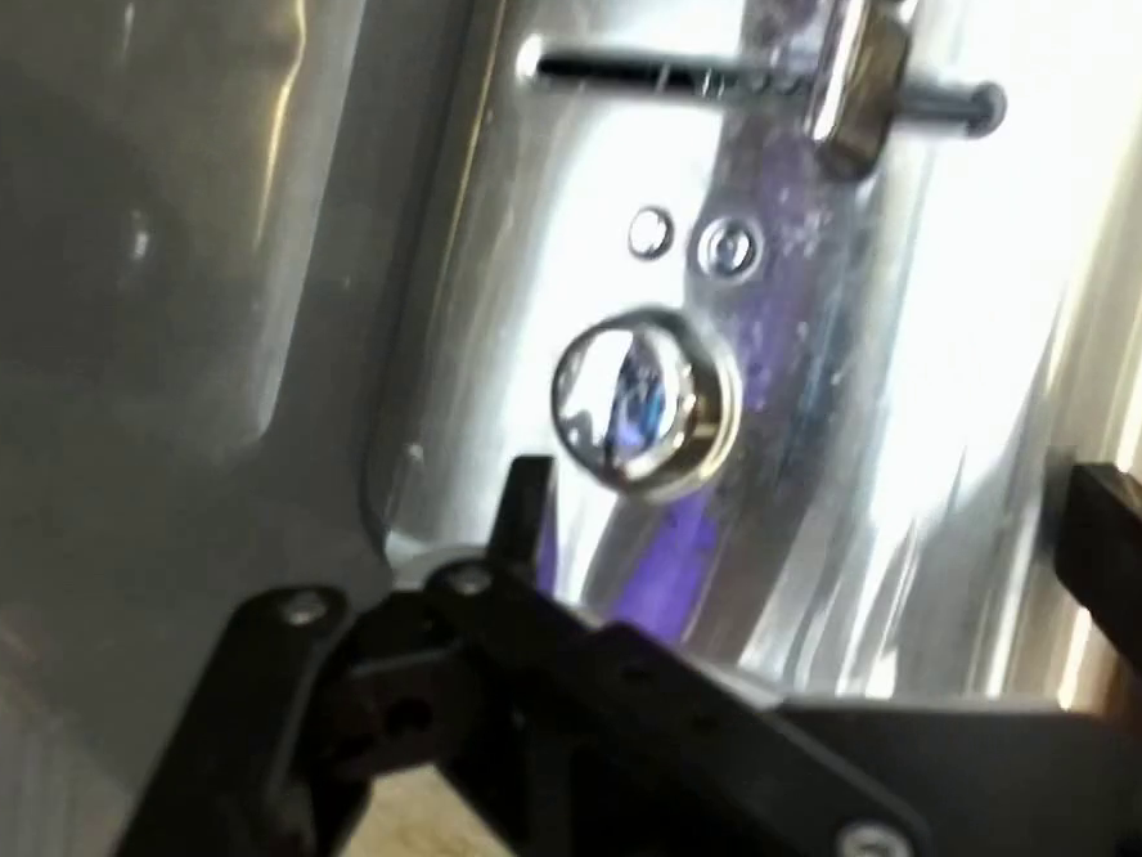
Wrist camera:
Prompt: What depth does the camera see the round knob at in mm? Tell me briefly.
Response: The camera is 198 mm from the round knob.

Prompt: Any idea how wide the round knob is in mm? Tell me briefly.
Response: 42 mm

